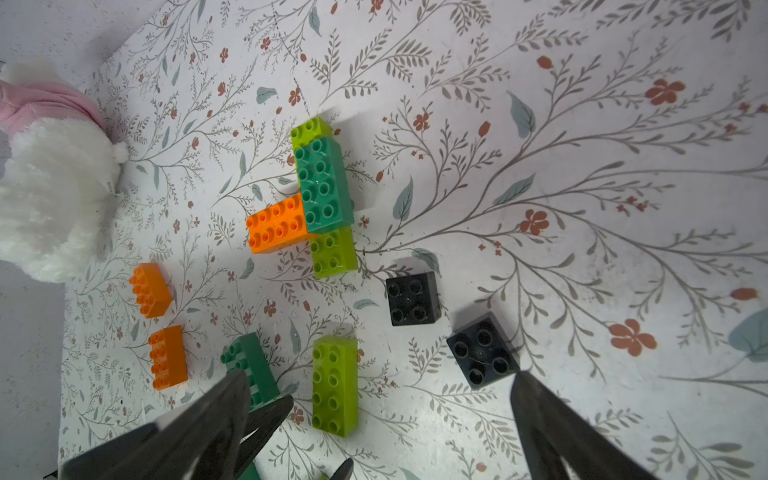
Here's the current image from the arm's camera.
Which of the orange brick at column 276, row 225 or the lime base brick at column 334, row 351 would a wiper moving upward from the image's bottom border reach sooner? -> the lime base brick
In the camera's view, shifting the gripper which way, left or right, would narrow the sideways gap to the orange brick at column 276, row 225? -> left
